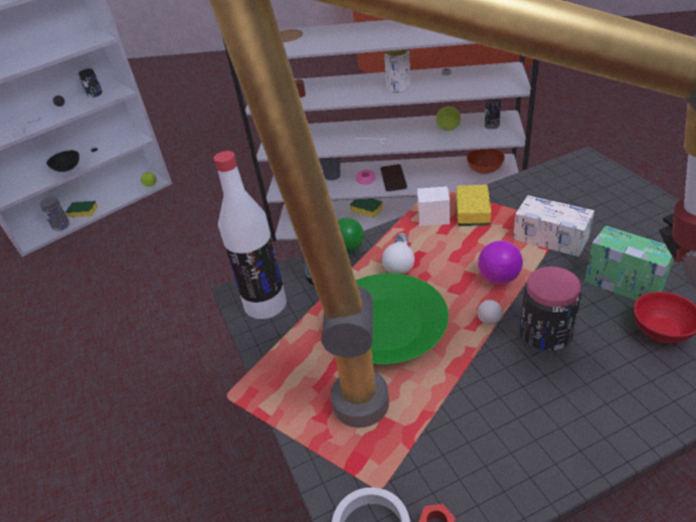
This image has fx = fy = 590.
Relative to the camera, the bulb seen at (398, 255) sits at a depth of 103.1 cm.
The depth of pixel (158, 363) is 180.2 cm.
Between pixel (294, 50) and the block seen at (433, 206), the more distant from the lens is pixel (294, 50).
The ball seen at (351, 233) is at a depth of 109.2 cm.
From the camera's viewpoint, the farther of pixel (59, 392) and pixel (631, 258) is pixel (59, 392).
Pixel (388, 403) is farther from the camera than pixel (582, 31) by 35.4 cm.
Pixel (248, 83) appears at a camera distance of 52.5 cm.
